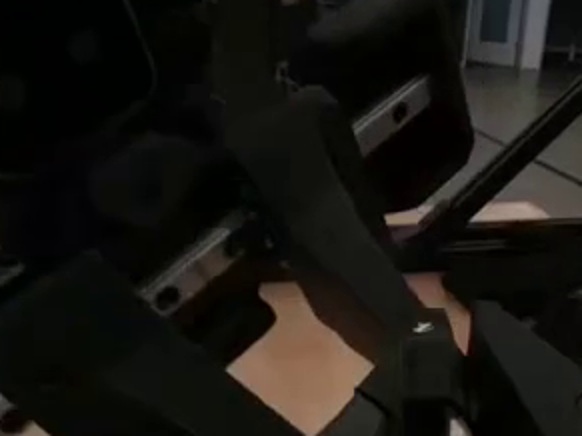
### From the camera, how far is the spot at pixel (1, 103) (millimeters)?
136

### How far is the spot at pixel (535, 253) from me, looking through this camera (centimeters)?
55.8

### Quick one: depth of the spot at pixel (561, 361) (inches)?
3.0

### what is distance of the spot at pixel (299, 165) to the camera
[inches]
5.8

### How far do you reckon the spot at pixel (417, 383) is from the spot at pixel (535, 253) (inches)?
20.7

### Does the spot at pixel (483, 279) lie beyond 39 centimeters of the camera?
Yes

